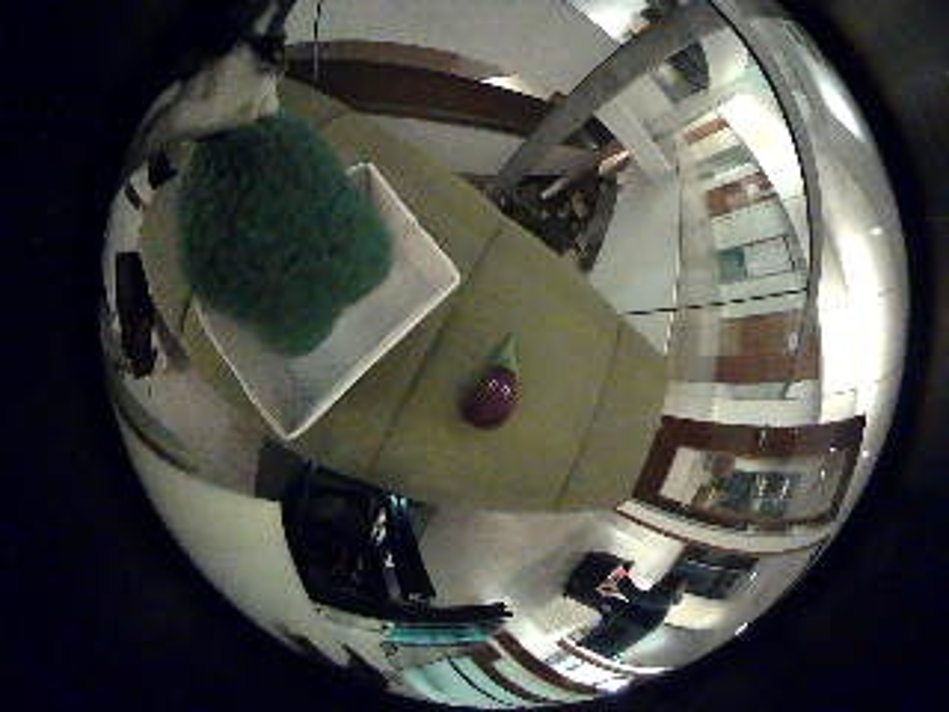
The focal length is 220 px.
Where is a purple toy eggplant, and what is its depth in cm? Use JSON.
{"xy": [490, 404], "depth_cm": 39.9}
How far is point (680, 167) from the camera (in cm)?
349.5
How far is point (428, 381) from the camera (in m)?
0.434
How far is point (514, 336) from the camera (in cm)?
53.5
